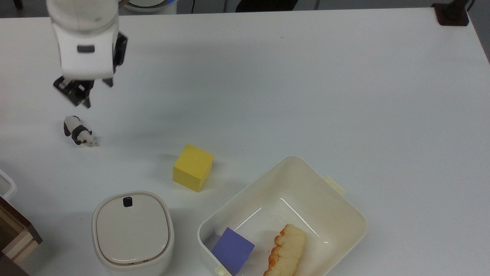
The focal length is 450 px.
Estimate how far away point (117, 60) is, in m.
0.727
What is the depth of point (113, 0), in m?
0.539
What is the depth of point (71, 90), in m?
0.664
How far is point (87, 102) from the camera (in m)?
0.742
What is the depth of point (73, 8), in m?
0.510
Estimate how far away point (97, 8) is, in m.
0.520
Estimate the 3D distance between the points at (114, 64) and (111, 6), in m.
0.200
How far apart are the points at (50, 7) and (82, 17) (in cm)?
4.3
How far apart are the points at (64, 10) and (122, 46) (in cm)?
18.8
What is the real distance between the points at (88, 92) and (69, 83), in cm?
5.6
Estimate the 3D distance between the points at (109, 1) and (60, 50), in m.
0.084
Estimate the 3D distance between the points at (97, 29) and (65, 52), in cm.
4.7
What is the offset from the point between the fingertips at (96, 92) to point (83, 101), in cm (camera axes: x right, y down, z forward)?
-1.5, 2.1, -3.3
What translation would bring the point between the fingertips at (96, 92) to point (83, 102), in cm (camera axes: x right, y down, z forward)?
-1.5, 2.2, -3.3
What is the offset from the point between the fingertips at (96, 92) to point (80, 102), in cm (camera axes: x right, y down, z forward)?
-1.9, 2.3, -3.1
